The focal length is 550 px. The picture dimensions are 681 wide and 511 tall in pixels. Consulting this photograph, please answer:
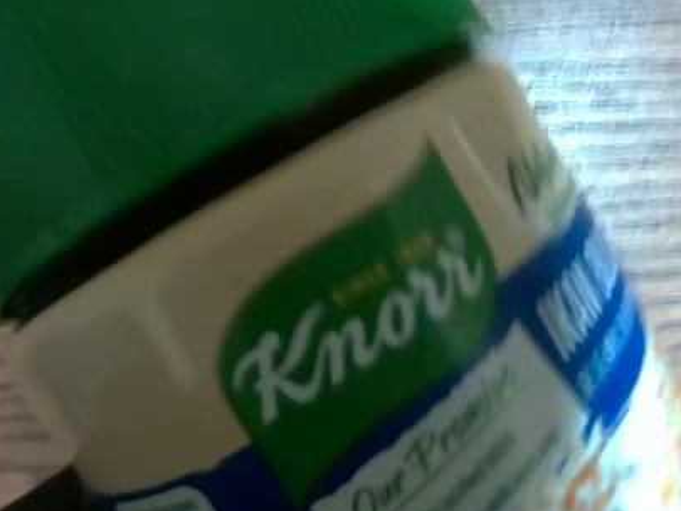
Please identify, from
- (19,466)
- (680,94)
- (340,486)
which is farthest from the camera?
(19,466)

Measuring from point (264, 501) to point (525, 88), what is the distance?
0.268ft

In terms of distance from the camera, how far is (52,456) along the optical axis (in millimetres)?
119

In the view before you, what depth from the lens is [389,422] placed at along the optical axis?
6.0cm

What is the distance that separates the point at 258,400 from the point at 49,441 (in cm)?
7.8

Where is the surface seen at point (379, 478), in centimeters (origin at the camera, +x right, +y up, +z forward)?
(0.4, -2.4, 6.0)

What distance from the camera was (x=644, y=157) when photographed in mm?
99

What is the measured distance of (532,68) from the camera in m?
0.099

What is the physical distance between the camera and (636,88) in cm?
9.7

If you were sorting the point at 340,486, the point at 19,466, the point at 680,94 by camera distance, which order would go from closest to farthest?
the point at 340,486
the point at 680,94
the point at 19,466

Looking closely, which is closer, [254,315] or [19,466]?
[254,315]

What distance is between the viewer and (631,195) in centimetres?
10.0

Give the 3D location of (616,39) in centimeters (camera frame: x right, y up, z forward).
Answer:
(5.1, 4.0, 9.6)

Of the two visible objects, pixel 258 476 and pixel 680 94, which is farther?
pixel 680 94

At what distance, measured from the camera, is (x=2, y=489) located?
4.77 inches

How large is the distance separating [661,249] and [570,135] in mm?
29

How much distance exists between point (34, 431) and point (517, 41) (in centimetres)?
12.4

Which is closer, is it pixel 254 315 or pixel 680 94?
pixel 254 315

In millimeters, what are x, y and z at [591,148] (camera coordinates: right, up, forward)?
(48, 20, 100)

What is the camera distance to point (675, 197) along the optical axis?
9.9cm

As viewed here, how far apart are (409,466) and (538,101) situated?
0.236 ft

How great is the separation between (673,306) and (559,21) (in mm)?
60

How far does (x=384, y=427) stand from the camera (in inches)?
2.38
